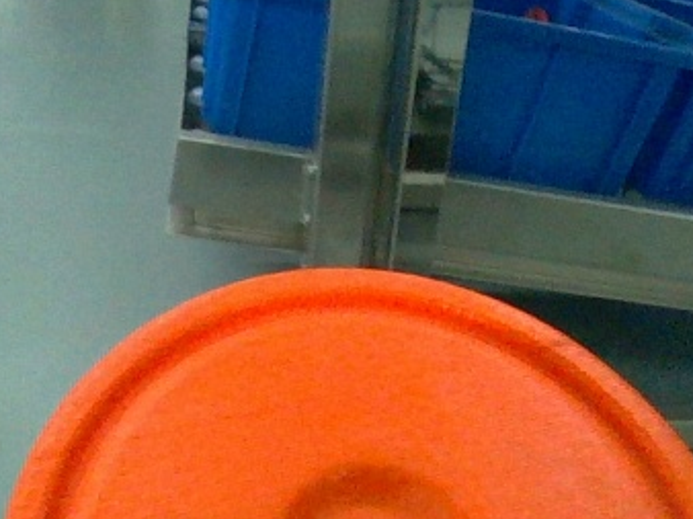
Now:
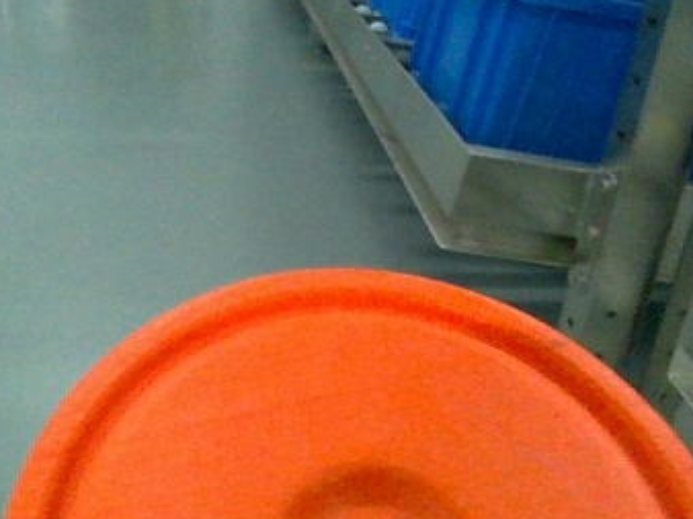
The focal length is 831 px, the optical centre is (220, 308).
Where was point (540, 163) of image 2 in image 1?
[257, 149]
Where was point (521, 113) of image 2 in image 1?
[244, 99]
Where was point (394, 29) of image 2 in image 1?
hidden
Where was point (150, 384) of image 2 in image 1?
moved
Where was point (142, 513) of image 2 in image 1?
moved
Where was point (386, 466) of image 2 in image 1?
moved
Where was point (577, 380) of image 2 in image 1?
on the gripper
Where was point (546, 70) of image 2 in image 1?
[260, 55]
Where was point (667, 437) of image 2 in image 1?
on the gripper
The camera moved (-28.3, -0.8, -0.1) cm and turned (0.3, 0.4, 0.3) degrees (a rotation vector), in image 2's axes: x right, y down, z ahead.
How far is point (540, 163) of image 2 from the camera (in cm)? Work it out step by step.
Same point in image 1: (257, 149)
Lens distortion: small
With the camera's turn undone = (257, 149) rotated by (-0.3, -0.4, -0.3) degrees = (250, 153)
Parallax in x = 250 - 540 = -290 px
Pixels from centre = 250 - 220 = 30 px
Depth = (focal length * move right - pixels from centre * move ahead) / parallax = (831 * (-28.3) - 30 * (-0.1)) / (-290) = (-23517.3 - (-3)) / (-290) = -23514.3 / (-290) = 81.1 cm
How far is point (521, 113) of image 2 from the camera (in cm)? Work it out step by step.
Same point in image 1: (244, 99)
Lens distortion: small
With the camera's turn undone = (244, 99) rotated by (-0.3, -0.4, -0.3) degrees = (237, 104)
Parallax in x = 237 - 521 = -284 px
Pixels from centre = 237 - 220 = 17 px
Depth = (focal length * move right - pixels from centre * move ahead) / parallax = (831 * (-28.3) - 17 * (-0.1)) / (-284) = (-23517.3 - (-1.7)) / (-284) = -23515.6 / (-284) = 82.8 cm
